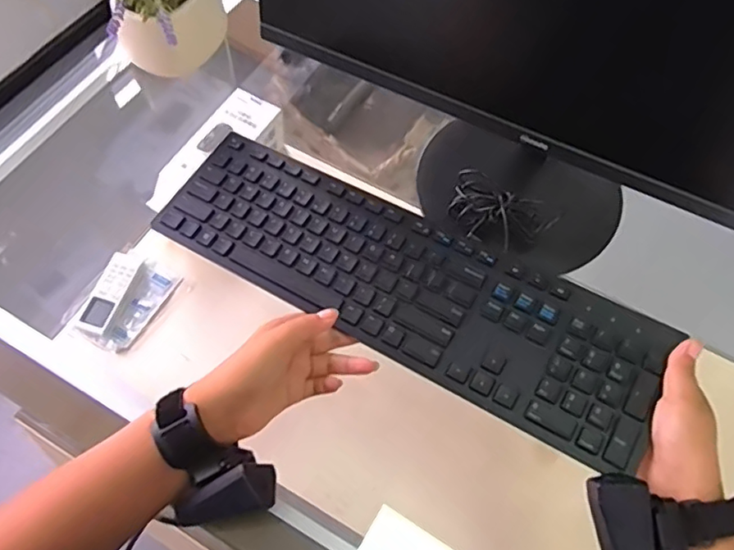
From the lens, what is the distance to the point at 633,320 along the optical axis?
44.1cm

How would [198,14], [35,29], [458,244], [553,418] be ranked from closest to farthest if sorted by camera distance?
[553,418] → [458,244] → [198,14] → [35,29]

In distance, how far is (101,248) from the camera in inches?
32.87

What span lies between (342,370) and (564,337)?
173 millimetres

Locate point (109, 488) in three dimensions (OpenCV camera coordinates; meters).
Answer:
(-0.169, 0.140, 0.366)

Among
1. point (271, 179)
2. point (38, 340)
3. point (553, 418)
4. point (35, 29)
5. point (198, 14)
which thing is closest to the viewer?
point (553, 418)

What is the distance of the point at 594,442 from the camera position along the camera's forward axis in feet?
1.299

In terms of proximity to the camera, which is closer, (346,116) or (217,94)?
(217,94)

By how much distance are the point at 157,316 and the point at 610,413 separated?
628mm

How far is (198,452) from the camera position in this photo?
0.378 m

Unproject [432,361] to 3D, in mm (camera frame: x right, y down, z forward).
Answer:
(50, 66, 434)

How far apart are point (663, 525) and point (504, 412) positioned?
0.117 m

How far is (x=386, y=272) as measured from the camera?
47.5 centimetres

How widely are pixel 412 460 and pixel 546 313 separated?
37.6 centimetres

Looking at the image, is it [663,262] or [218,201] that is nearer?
[218,201]

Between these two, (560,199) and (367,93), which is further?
(367,93)

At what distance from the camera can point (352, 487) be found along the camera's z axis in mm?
710

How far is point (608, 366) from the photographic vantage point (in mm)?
421

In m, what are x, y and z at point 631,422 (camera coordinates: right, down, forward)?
(0.186, 0.104, 0.401)

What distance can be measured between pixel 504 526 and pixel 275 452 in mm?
321

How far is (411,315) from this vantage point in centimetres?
45.4

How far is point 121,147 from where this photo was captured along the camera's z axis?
0.829m

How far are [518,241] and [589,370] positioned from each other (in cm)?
15.6
